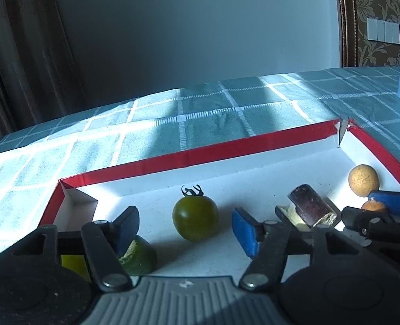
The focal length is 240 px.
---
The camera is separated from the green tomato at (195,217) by 15.5 centimeters.
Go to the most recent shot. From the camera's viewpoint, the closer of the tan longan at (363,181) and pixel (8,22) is the tan longan at (363,181).
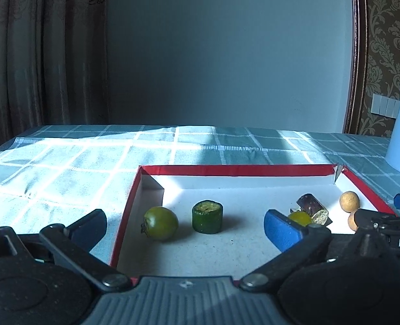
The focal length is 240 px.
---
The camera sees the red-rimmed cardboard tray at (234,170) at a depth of 33.7 centimeters.
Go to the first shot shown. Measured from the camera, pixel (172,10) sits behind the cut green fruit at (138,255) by 70.3 centimeters.
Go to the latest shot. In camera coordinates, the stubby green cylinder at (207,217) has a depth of 24.0 centimeters.
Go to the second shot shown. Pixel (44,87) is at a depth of 79.3 centimeters.
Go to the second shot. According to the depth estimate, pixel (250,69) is 104.7 centimeters from the camera.
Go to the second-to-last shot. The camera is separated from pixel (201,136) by 31.9 centimeters.
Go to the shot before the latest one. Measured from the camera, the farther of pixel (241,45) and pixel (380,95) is pixel (241,45).
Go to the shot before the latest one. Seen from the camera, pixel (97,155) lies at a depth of 31.7 centimeters.
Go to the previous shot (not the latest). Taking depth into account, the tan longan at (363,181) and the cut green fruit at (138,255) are 19.1 centimeters apart.
